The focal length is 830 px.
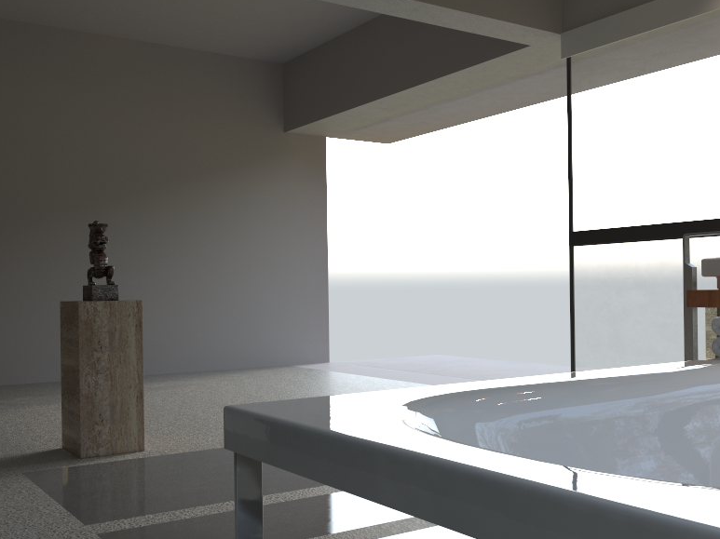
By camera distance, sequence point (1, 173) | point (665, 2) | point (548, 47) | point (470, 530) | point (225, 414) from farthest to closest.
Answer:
point (1, 173)
point (548, 47)
point (665, 2)
point (225, 414)
point (470, 530)

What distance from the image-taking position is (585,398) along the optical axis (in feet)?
6.24

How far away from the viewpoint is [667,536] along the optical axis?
762 millimetres

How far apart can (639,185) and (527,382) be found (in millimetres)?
5942

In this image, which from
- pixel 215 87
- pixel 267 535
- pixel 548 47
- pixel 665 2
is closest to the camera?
pixel 267 535

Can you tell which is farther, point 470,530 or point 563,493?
point 470,530

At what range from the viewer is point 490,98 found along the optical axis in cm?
689

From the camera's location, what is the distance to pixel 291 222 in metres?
8.27

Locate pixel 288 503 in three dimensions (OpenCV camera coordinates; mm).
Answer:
(-246, 802, 2812)

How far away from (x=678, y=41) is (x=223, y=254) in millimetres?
6325

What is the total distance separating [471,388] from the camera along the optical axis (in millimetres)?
1811

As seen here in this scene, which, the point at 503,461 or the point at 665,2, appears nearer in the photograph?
the point at 503,461

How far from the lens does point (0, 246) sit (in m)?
6.77

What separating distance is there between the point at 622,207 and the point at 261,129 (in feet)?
11.5

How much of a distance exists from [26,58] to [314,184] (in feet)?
9.47

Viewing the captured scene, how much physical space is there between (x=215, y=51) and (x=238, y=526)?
22.4 ft

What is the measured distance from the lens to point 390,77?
6737 millimetres

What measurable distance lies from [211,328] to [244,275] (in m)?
0.61

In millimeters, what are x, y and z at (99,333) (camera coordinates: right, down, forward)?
(-1169, 289, 3704)

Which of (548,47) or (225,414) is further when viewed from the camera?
(548,47)

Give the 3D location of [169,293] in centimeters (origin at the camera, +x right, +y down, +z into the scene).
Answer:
(-173, 22, 755)

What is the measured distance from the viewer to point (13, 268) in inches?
268

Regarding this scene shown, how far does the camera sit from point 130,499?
2.90m
